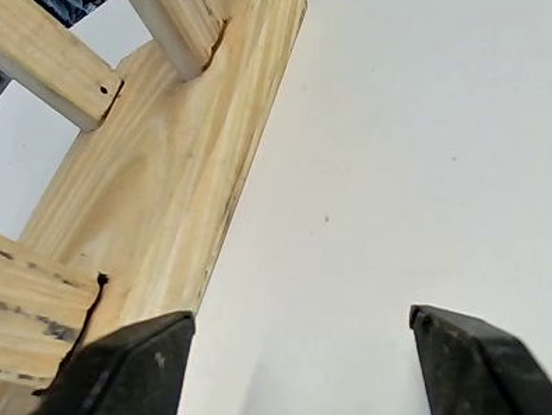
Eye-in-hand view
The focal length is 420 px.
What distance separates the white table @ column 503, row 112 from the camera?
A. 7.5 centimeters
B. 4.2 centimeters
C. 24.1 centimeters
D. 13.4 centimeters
D
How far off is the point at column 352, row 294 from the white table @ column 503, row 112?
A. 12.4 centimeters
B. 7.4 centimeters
B
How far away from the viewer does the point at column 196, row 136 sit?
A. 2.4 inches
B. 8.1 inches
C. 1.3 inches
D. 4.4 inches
B
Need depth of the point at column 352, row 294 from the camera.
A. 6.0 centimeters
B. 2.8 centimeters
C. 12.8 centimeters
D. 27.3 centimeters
C
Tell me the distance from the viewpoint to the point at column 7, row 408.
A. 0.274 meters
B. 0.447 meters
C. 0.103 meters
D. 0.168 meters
D
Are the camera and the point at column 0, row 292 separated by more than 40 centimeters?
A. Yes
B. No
B
